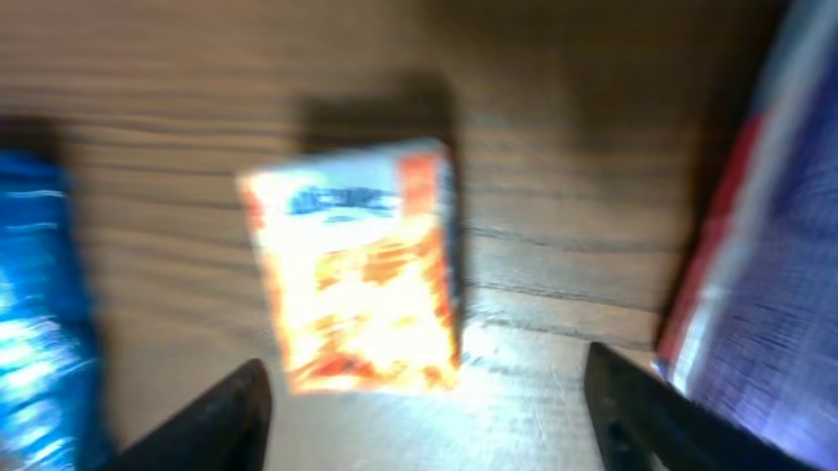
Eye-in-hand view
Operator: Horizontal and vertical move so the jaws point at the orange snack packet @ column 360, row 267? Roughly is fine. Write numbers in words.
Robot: left fourteen millimetres, then up sixteen millimetres
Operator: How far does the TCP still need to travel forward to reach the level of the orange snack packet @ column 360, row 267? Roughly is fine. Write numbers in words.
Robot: twenty-seven millimetres
